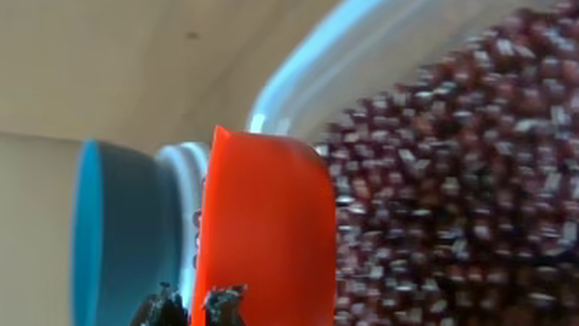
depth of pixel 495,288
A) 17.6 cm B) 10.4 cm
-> A
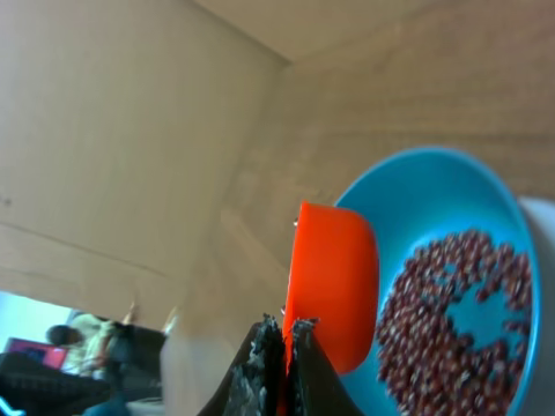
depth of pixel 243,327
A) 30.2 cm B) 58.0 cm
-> B
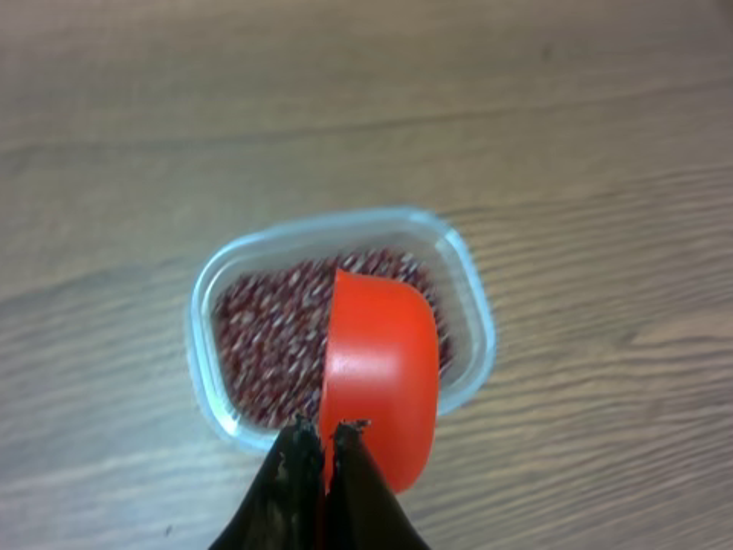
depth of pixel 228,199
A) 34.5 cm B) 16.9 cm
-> A
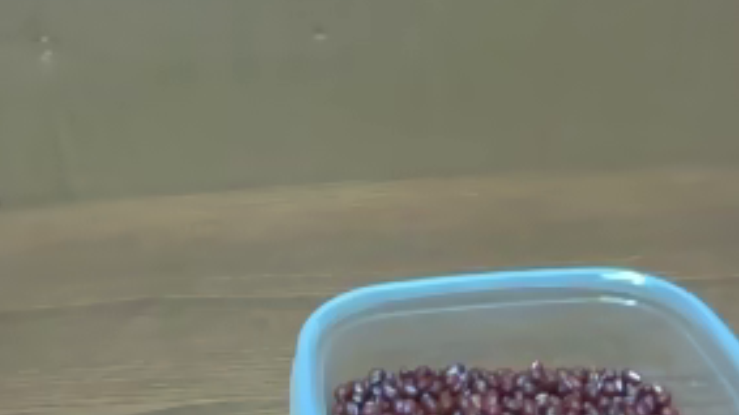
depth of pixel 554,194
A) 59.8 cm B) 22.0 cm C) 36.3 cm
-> A
